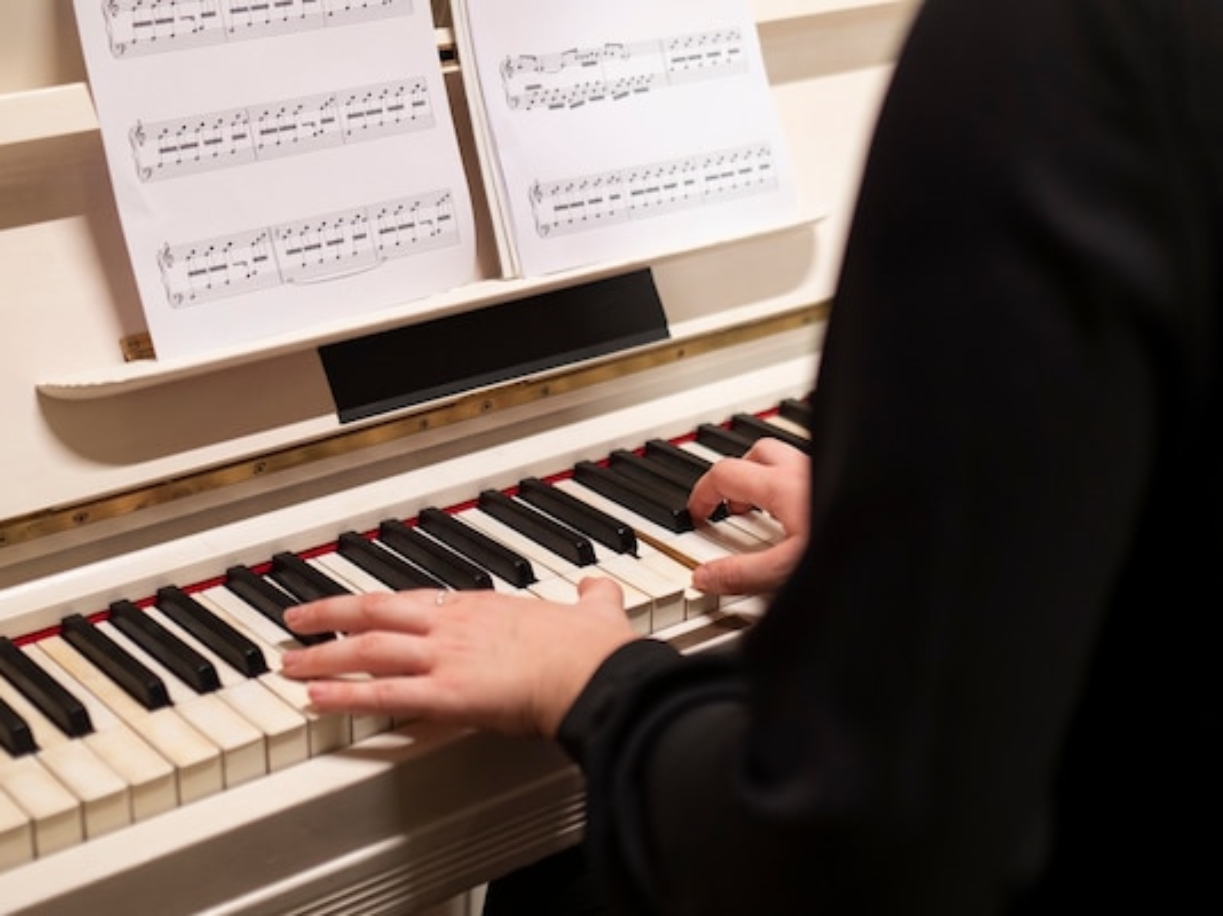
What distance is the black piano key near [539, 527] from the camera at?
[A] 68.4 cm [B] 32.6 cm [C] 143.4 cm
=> C
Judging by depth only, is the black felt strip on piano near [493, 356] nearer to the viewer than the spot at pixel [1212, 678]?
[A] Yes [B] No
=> B
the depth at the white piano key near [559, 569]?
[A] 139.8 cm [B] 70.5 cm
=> A
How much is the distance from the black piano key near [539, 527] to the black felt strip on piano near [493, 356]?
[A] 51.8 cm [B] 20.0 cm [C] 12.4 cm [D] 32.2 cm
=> C
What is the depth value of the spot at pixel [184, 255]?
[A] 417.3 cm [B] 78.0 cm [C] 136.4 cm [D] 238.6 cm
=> C
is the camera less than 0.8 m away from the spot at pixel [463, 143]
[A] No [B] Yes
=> A
